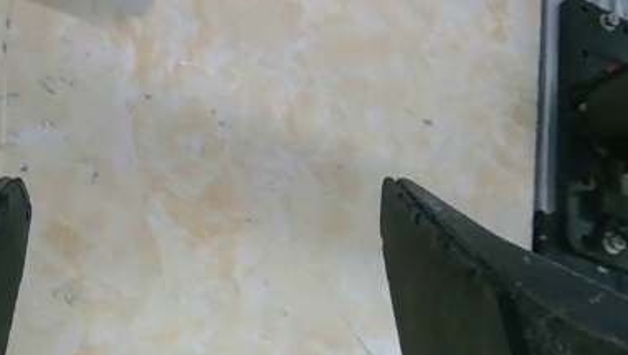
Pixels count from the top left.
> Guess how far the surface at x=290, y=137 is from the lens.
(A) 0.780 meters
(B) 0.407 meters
(B)
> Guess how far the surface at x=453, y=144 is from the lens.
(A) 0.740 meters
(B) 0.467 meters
(B)
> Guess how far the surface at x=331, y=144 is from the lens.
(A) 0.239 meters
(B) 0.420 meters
(B)
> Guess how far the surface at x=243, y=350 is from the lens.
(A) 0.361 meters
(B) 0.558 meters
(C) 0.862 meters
(A)
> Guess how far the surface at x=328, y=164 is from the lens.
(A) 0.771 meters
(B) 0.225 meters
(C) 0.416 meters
(C)
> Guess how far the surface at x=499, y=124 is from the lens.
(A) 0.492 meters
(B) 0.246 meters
(A)
